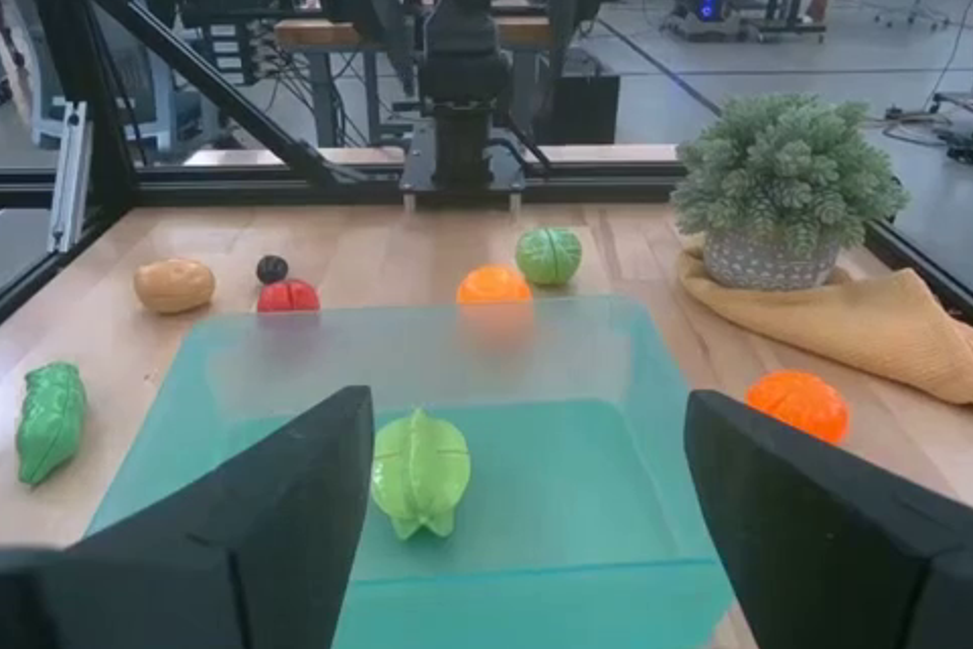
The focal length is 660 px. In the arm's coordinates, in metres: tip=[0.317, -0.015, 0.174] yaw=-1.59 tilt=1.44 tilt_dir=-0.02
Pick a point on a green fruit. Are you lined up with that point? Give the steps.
Green fruit: at (548, 254)
Spot straight below the gripper: below the picture
Gap right in the picture ≈ 0.053 m
Gap up in the picture ≈ 0.387 m
Picture right, in the arm's axes = (cos(yaw), sin(yaw)) = (cos(-1.59), sin(-1.59)) = (-0.019, -1.000)
Picture up, in the arm's axes = (-sin(yaw), cos(yaw)) = (1.000, -0.019)
Move = gap right × picture right + gap up × picture up = 0.053 × (-0.019, -1.000) + 0.387 × (1.000, -0.019) = (0.386, -0.060) m
Goal = tip + move = (0.317, -0.015) + (0.386, -0.060) = (0.703, -0.075) m
Length of the move = √(0.386² + (-0.060)²) = 0.391 m
Lined up (within 0.02 m)? 0.391 ≥ 0.02, so no
